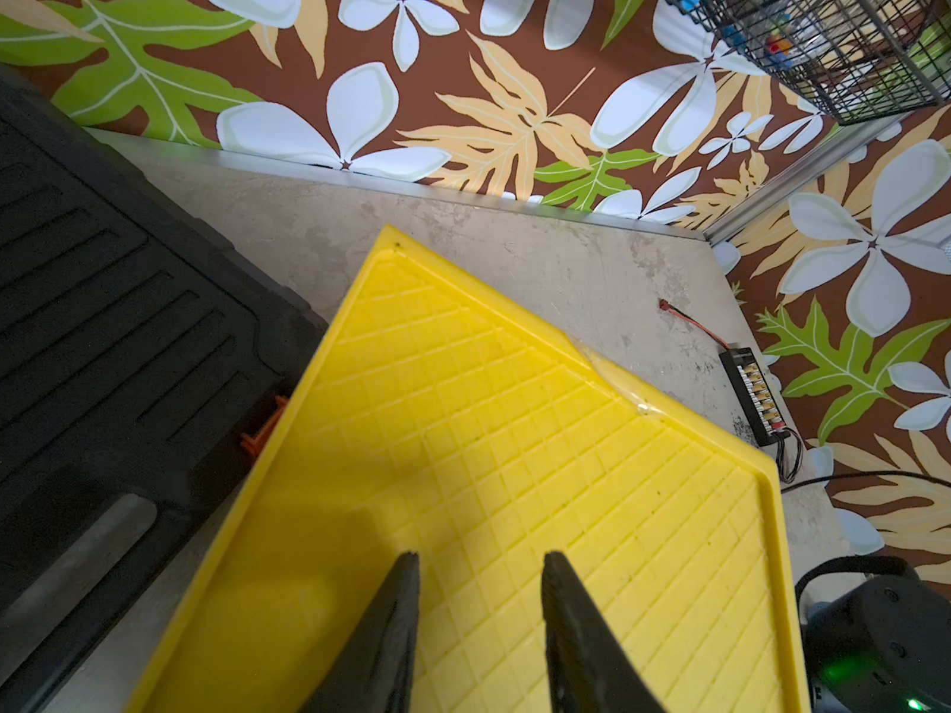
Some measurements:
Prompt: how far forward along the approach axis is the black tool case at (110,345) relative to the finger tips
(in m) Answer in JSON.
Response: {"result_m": 0.119}

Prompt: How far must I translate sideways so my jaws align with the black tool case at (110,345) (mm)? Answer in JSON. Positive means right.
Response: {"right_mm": -191}

